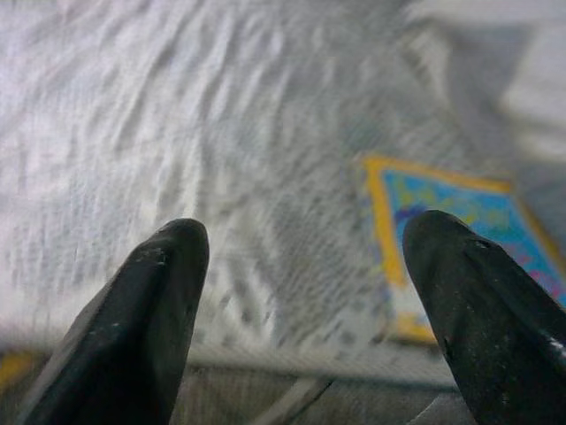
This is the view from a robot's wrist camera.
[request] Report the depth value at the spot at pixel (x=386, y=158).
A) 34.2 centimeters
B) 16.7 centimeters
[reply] A
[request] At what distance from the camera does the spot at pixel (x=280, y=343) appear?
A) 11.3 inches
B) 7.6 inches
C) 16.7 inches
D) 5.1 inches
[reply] B
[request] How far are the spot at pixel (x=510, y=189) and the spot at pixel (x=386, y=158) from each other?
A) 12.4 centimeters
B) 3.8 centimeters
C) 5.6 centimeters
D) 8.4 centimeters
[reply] A
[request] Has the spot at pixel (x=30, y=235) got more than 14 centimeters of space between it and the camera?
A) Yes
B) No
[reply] A
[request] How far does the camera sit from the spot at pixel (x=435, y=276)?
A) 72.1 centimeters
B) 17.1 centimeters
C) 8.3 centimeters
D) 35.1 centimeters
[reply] C
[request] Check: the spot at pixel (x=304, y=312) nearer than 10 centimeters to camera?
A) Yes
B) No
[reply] B
